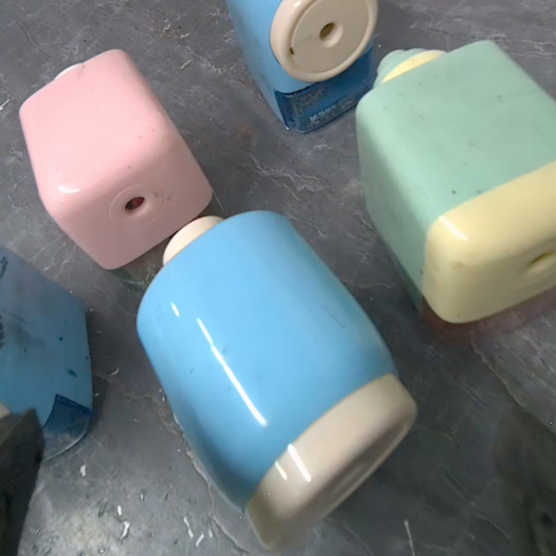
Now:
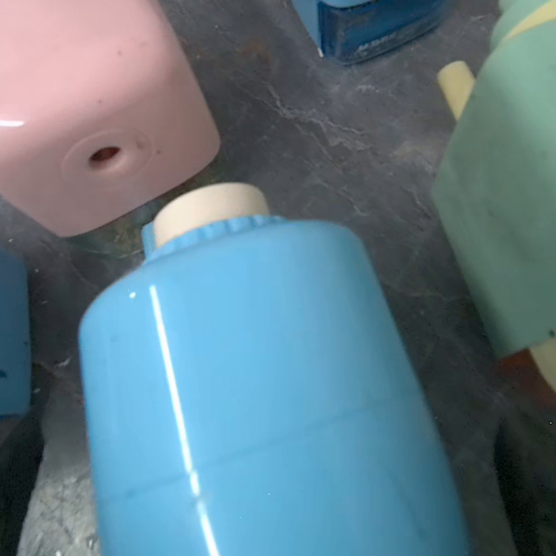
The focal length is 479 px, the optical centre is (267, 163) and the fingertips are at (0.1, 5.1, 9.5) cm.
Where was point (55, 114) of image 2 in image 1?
[102, 179]
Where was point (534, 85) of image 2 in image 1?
[376, 119]
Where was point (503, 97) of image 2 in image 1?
[365, 129]
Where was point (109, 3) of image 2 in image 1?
[130, 108]
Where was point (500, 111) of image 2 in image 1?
[367, 139]
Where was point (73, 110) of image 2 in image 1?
[113, 175]
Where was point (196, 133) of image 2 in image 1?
[193, 184]
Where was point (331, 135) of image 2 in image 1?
[298, 183]
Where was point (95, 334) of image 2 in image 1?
[145, 309]
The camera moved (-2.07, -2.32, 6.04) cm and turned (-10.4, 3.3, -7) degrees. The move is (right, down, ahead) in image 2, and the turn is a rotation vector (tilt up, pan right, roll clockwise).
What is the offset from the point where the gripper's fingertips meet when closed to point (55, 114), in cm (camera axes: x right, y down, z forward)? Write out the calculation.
In image 1: (102, 179)
Lens distortion: small, but non-square pixels can throw off triangulation
Estimated depth ≈ 10.3 cm
Right of the camera = (x - centre x) × depth / focal length = (55 - 267) × 10.3 / 479 = -4.6 cm
Down from the camera = (y - centre y) × depth / focal length = (114 - 163) × 10.3 / 479 = -1.1 cm
From the fingertips = (right, down, depth) - fingertips = (-4.6, -1.1, 10.3) - (0.1, 5.1, 9.5) = (-4.7, -6.2, 0.8) cm
If I closed now, would that point be between the fingertips? no
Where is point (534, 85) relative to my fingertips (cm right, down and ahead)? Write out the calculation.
In image 1: (376, 119)
Lens distortion: small
Without the rotation = (376, 119) rotated by (10.4, -3.3, 7) degrees = (360, 43)
Disparity in x = 360 - 534 = -174 px
Pixels from centre = 360 - 267 = 93 px
Depth = (focal length × move right - pixels from centre × move ahead) / disparity = (479 × (-2.07) - 93 × 6.04) / (-174) = (-991.53 - 561.72) / (-174) = -1553.25 / (-174) = 8.9 cm
Right of the camera = (x - centre x) × depth / focal length = (534 - 267) × 8.9 / 479 = 5.0 cm
Down from the camera = (y - centre y) × depth / focal length = (85 - 163) × 8.9 / 479 = -1.4 cm
From the fingertips = (right, down, depth) - fingertips = (5.0, -1.4, 8.9) - (0.1, 5.1, 9.5) = (4.9, -6.5, -0.6) cm
If I closed now, would that point be between the fingertips? no
